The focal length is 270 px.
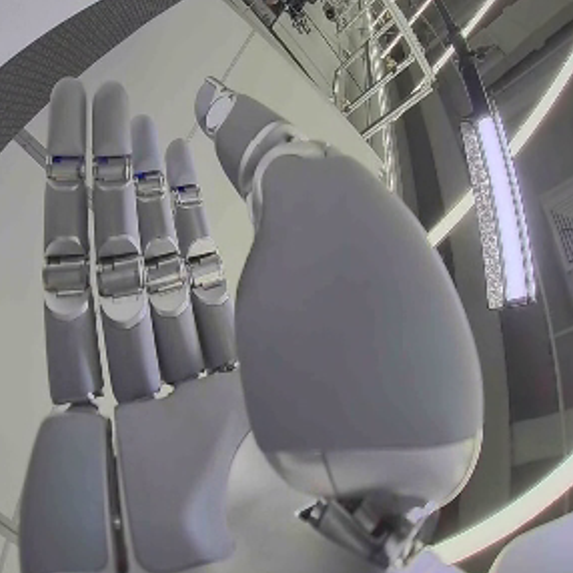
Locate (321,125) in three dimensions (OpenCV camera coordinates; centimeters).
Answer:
(19.0, -64.1, 125.4)

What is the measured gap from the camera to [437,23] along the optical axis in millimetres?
2482

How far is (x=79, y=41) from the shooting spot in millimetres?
220

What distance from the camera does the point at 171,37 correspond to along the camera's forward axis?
89.6 centimetres

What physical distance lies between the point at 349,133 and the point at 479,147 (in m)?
0.874

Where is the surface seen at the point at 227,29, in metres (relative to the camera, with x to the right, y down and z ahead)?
(-0.270, -0.990, 1.027)

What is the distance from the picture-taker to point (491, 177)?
1.686 feet

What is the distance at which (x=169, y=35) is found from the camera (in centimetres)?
88.9

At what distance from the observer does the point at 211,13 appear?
0.963m

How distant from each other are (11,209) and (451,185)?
2.948m

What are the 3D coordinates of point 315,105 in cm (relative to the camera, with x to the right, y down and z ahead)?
(16.2, -71.7, 121.9)

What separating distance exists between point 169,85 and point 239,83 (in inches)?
13.18

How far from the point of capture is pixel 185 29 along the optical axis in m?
0.920

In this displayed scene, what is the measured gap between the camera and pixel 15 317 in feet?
1.897

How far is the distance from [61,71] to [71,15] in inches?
3.42

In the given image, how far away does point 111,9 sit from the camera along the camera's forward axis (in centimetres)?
23.5

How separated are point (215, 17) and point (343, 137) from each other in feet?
2.697

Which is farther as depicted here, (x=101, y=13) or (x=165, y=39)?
(x=165, y=39)

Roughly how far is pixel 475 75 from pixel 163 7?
2.505 ft
